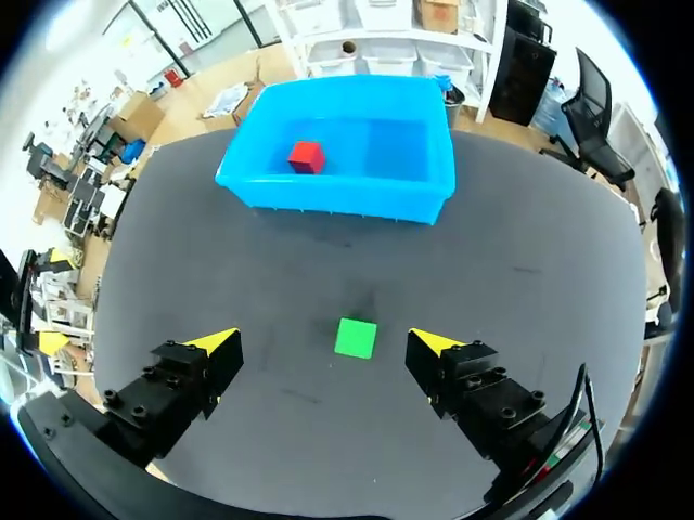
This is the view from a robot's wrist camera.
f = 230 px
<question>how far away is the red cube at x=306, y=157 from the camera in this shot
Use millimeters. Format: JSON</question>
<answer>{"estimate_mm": 234}</answer>
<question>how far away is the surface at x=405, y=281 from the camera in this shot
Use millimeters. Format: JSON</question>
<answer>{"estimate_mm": 203}</answer>
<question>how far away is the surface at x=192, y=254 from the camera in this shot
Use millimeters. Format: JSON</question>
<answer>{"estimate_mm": 268}</answer>
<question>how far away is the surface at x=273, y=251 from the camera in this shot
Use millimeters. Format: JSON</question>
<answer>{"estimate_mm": 241}</answer>
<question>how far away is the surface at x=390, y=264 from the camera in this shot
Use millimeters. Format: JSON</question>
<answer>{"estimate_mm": 210}</answer>
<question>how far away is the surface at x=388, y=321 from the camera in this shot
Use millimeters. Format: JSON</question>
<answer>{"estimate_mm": 195}</answer>
